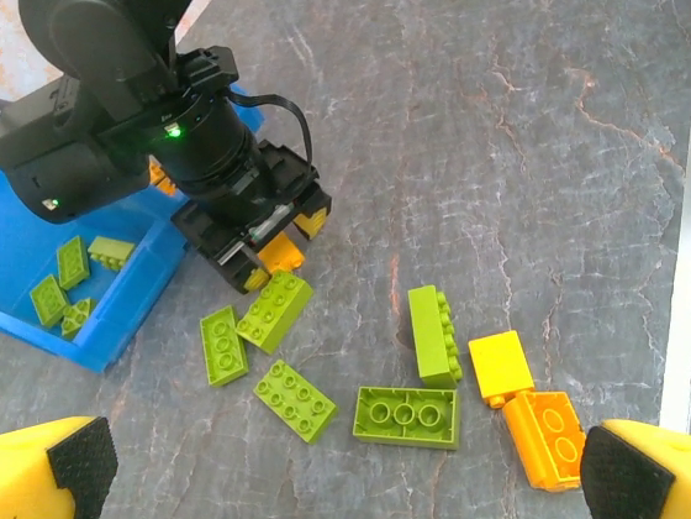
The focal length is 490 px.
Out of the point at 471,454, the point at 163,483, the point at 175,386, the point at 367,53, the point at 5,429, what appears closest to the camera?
the point at 471,454

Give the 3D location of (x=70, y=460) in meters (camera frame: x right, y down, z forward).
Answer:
(-0.046, 0.034, 0.080)

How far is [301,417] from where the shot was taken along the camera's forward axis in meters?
0.340

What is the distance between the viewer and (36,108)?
0.861 ft

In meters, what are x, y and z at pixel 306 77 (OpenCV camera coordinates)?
(-0.047, -0.221, 0.589)

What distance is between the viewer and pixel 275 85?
1.981 feet

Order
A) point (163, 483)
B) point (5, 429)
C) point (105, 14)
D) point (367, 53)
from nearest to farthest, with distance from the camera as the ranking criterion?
point (105, 14) → point (163, 483) → point (5, 429) → point (367, 53)

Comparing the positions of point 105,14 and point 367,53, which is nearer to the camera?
point 105,14

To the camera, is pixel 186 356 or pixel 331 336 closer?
pixel 331 336

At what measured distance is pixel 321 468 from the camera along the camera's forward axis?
12.80 inches

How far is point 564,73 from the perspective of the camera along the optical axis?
43.5cm

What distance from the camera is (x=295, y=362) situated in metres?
0.378

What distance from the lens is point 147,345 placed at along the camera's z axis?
447mm

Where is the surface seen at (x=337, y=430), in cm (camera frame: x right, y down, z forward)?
(-0.6, 11.9, 33.6)

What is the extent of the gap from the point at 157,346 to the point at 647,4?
54.7cm

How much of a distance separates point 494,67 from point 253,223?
0.973 feet

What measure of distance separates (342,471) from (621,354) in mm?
191

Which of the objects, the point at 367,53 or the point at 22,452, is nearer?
the point at 22,452

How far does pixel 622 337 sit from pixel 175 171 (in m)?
0.293

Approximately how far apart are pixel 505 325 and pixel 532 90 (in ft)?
0.763

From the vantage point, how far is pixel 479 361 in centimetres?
30.9

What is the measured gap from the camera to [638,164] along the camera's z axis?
0.359 m

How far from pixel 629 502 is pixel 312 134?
1.590ft
